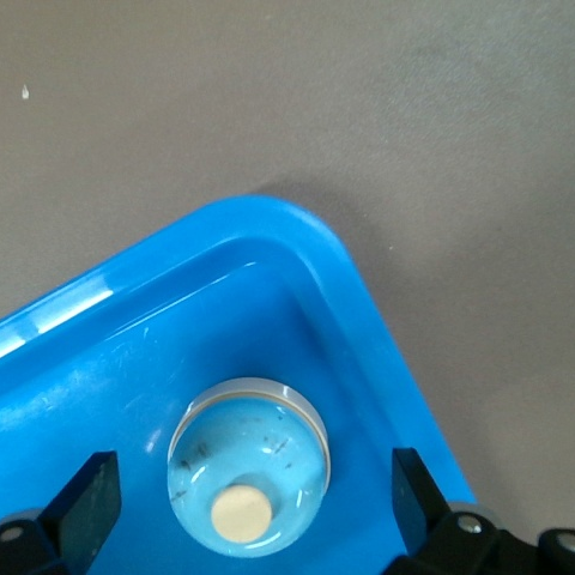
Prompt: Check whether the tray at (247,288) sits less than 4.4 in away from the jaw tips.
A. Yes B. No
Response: A.

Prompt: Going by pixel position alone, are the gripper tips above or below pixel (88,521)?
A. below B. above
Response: B.

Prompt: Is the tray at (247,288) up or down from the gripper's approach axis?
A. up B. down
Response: A.

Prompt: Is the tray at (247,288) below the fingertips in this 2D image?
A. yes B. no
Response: B.

